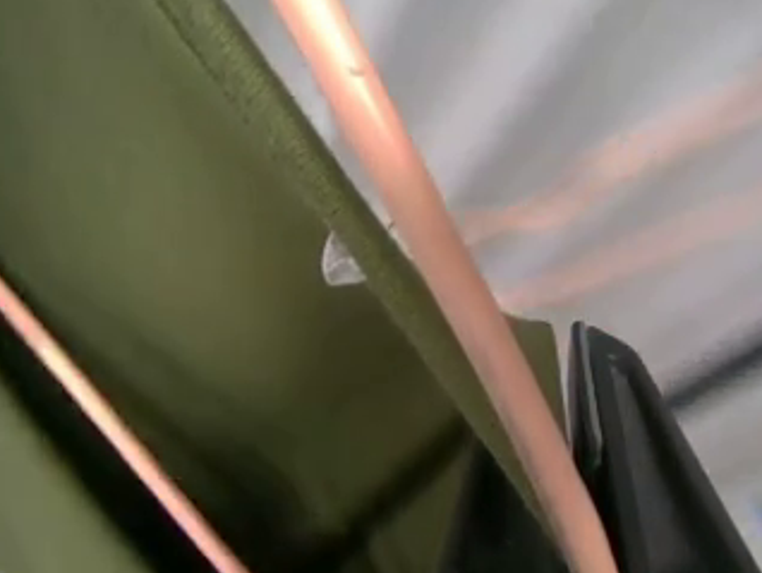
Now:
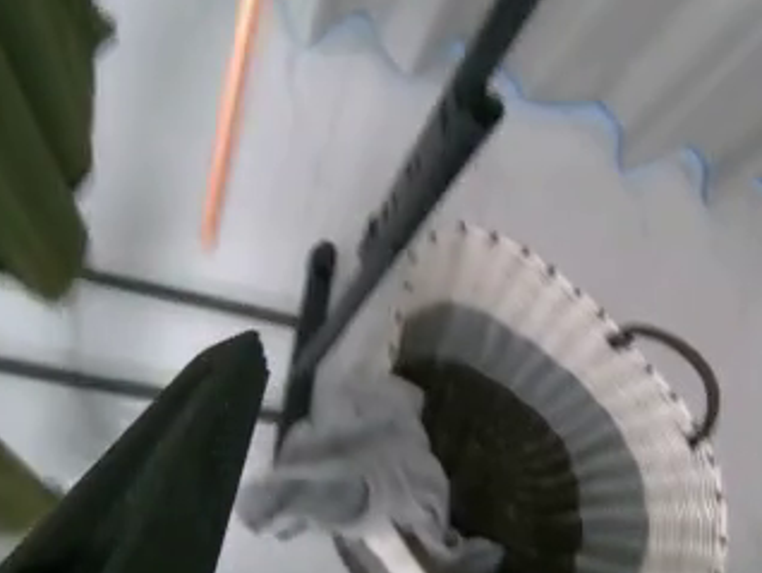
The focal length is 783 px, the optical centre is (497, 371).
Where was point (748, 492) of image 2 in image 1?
out of view
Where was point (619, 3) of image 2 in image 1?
[654, 337]
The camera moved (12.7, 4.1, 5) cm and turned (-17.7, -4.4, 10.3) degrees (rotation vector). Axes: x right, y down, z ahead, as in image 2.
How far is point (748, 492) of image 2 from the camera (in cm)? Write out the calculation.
Same point in image 1: out of view, so can't triangulate
Estimated depth ≈ 138.3 cm
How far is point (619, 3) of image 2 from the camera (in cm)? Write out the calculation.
Same point in image 1: (654, 337)
Lens distortion: small
Corrected for the turn = (654, 337) rotated by (17.7, 4.4, -10.3) degrees = (699, 44)
Parallax in x = 699 - 619 = 80 px
Pixels from centre = 699 - 497 = 202 px
Depth = (focal length * move right - pixels from centre * move ahead) / parallax = (783 * 12.7 - 202 * 5) / 80 = (9944.1 - 1010) / 80 = 8934.1 / 80 = 111.7 cm
